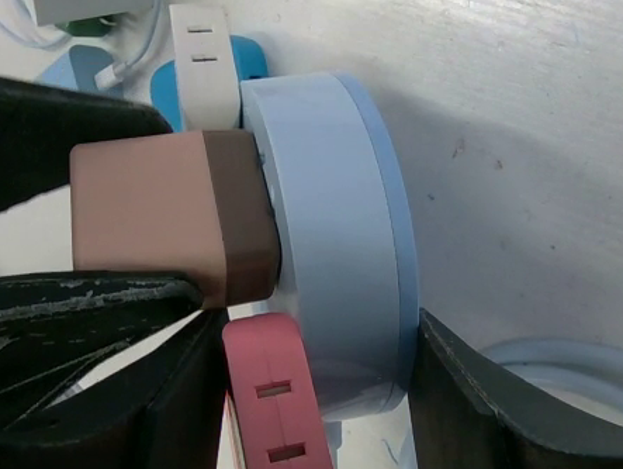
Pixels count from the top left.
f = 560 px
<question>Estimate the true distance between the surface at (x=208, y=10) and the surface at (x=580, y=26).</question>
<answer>Around 0.109 m</answer>
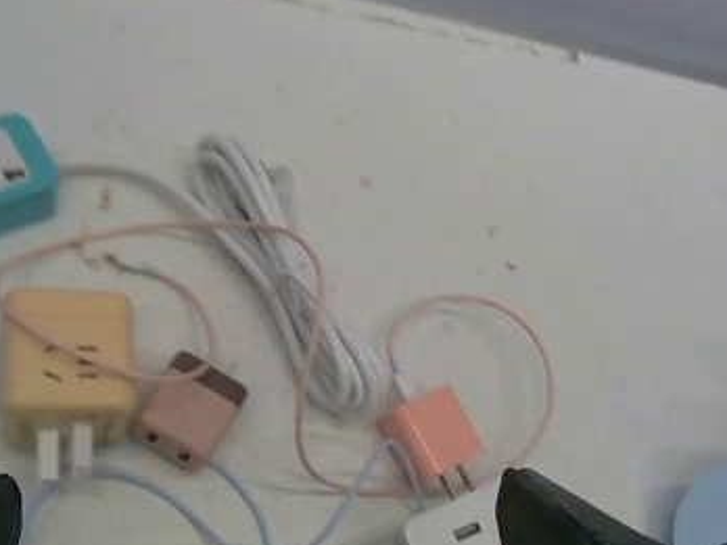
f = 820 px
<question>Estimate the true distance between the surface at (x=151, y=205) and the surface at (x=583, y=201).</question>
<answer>Around 0.304 m</answer>
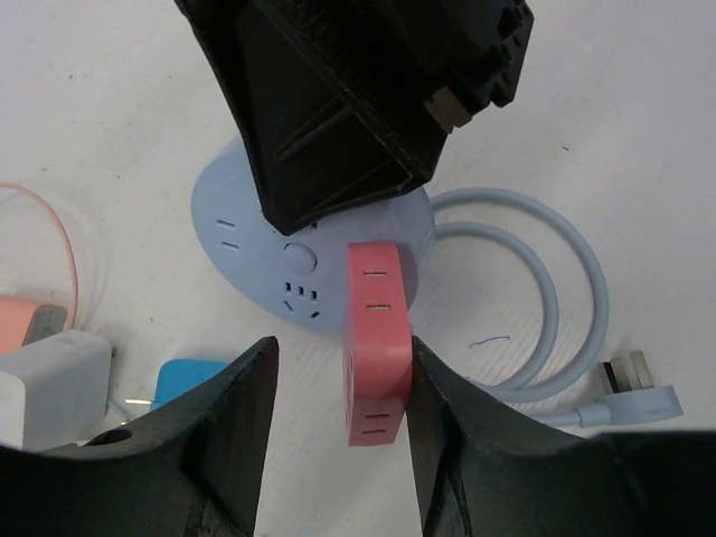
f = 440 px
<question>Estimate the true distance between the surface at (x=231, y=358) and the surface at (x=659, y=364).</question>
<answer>Around 0.251 m</answer>
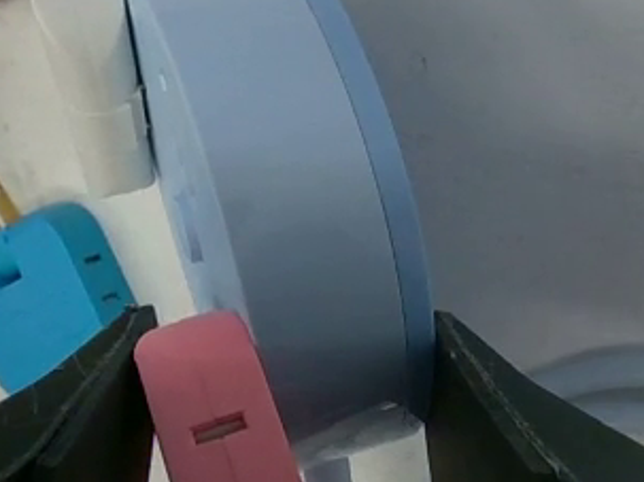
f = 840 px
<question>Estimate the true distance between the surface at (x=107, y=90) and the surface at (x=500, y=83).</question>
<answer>Around 0.081 m</answer>
